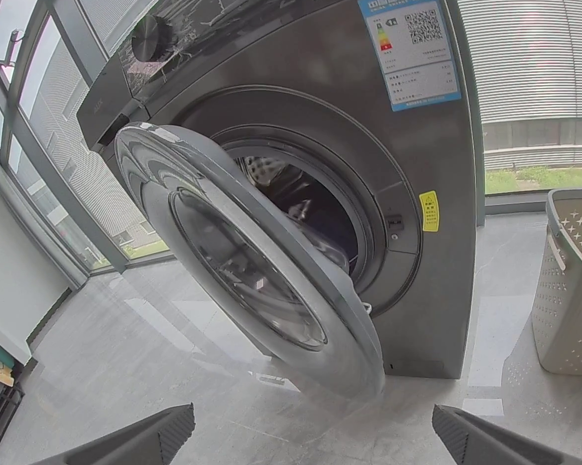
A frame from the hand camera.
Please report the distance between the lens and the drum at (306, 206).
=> 15.5 inches.
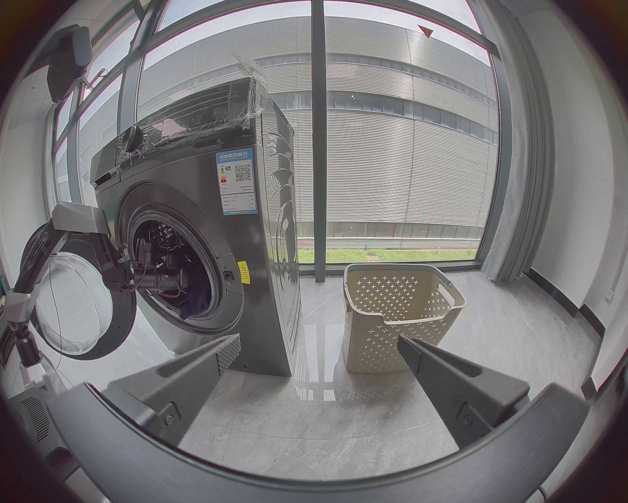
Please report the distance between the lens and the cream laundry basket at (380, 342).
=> 18.0 inches.
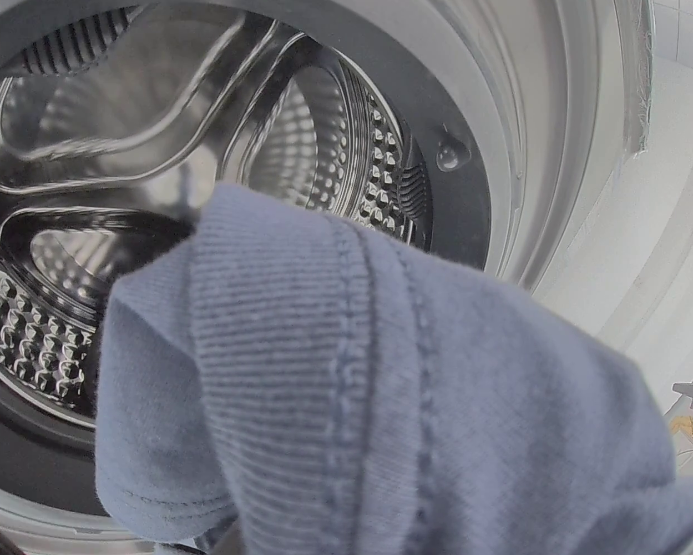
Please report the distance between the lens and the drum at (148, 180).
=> 10.2 inches.
